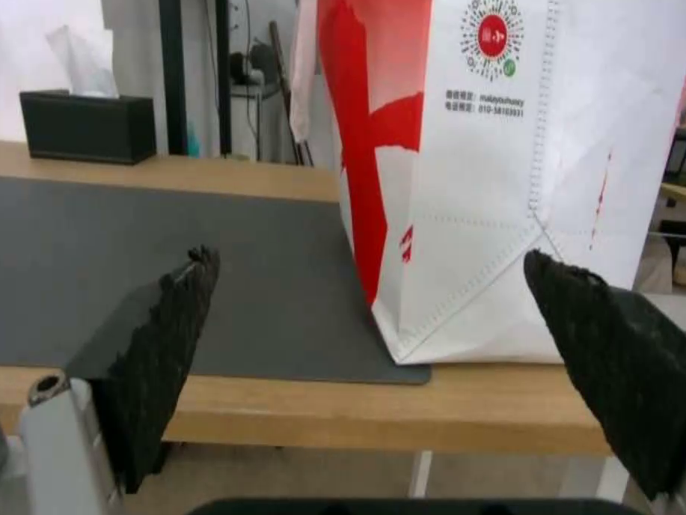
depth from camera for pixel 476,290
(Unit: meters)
approximately 0.292 meters

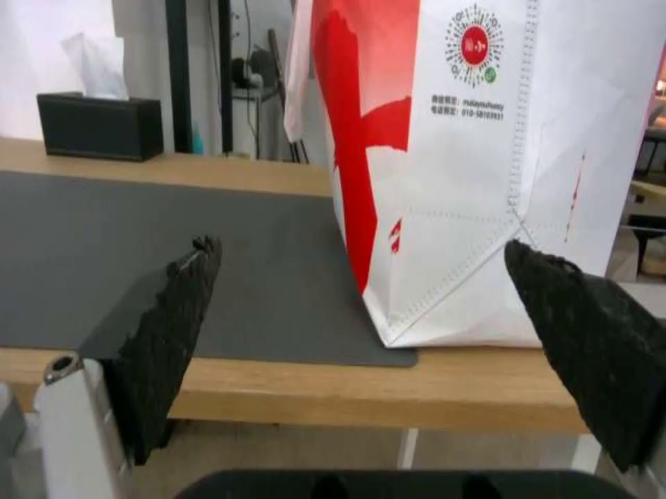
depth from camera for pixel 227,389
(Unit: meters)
approximately 0.277 meters

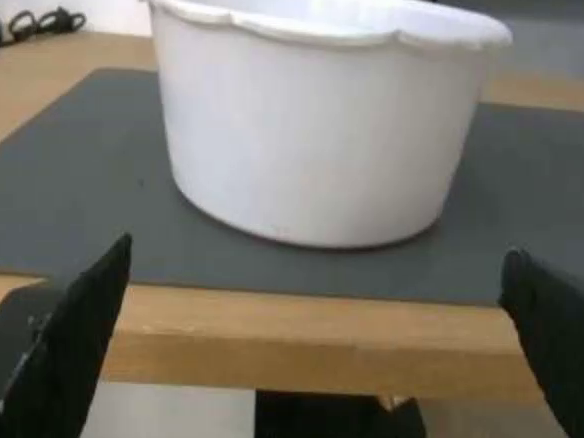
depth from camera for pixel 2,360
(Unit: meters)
approximately 0.080 meters

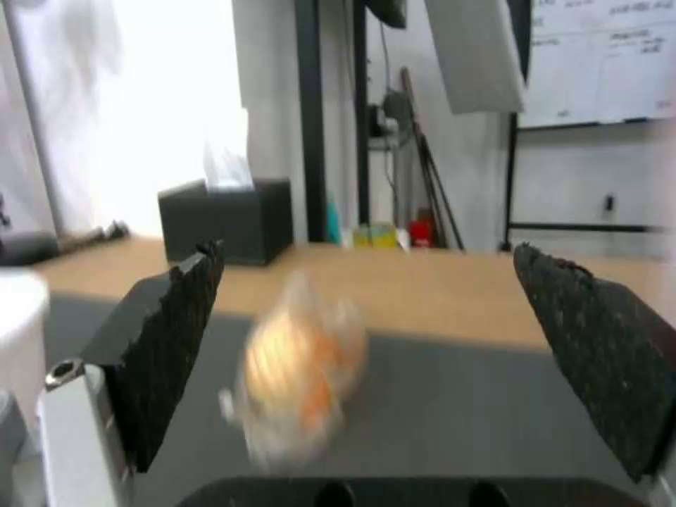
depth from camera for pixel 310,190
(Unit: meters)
approximately 0.785 meters

